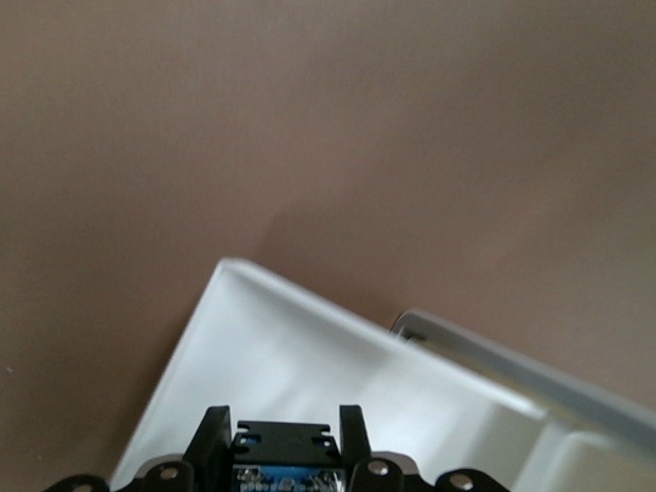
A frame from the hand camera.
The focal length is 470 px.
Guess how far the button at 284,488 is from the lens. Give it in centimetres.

It's 12.5 centimetres away.

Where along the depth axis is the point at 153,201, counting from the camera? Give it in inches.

Estimated at 11.0 inches.

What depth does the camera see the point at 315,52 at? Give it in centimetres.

Depth: 29.7 centimetres.

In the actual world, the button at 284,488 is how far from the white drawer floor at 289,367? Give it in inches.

About 7.2 inches, straight-line.

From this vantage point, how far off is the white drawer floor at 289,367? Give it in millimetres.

Close to 307 millimetres.

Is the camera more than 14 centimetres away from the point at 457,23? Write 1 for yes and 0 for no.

1

